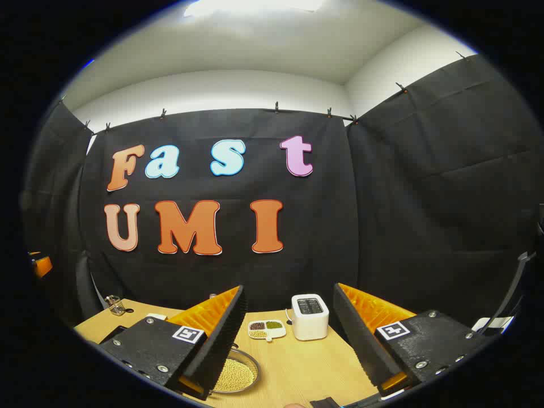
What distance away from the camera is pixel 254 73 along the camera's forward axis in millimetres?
1519

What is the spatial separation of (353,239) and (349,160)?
1.906 ft

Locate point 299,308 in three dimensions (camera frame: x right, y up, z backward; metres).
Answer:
(0.092, -0.430, -0.550)

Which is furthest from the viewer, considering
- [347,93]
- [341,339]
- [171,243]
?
[347,93]

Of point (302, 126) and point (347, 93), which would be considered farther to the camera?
point (347, 93)

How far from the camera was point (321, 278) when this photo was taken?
0.954m

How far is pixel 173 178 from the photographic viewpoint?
89.9 centimetres

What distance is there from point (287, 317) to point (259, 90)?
209.2 cm

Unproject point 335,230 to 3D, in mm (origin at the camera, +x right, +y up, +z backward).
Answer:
(370, -175, -1006)

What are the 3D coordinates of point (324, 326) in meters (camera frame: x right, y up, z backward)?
(0.175, -0.484, -0.476)

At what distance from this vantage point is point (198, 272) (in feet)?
2.774

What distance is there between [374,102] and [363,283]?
6.268ft

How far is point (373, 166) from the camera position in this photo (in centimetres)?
96.9

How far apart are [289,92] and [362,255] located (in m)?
1.852

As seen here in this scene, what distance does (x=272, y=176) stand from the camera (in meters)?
0.997

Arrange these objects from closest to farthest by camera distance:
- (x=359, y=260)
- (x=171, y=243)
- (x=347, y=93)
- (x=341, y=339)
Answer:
(x=341, y=339)
(x=171, y=243)
(x=359, y=260)
(x=347, y=93)

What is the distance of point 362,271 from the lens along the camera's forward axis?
93.9 centimetres

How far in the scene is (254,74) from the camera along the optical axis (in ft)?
4.972

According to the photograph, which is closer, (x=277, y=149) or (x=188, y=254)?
(x=188, y=254)

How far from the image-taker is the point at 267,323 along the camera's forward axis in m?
0.632

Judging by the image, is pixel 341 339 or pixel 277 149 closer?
pixel 341 339

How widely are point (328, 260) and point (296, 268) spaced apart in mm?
205

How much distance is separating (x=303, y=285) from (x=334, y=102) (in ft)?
6.879
